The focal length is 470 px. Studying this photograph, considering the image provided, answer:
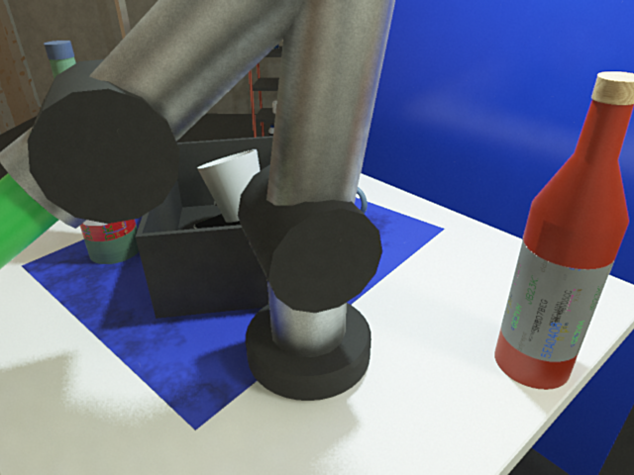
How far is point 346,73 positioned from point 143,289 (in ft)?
1.420

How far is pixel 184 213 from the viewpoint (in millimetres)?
815

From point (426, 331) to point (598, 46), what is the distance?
0.543 meters

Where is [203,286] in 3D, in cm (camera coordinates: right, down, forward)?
(-13.8, 6.0, 57.2)

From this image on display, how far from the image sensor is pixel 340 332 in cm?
48.9

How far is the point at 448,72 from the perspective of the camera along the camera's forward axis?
0.962m

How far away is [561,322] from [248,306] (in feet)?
1.141

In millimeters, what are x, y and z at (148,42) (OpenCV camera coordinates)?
(-119, -138, 331)

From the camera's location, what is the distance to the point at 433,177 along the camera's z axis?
1085mm

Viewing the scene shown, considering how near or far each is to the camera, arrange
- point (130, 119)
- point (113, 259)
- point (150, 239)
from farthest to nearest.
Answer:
1. point (113, 259)
2. point (150, 239)
3. point (130, 119)

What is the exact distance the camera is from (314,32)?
0.334 m

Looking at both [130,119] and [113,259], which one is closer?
[130,119]

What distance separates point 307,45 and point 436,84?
72.1 cm

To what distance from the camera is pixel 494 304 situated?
1.987 feet

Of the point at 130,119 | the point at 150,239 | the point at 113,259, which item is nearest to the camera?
the point at 130,119

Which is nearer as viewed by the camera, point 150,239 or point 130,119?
point 130,119

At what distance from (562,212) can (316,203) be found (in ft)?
0.672

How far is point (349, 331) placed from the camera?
0.514m

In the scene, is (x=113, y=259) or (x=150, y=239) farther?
(x=113, y=259)

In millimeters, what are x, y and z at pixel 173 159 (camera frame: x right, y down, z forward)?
(-111, -60, 363)

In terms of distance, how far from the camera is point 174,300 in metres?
0.576

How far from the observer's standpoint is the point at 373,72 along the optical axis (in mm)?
360

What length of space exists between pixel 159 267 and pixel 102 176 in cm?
21.7
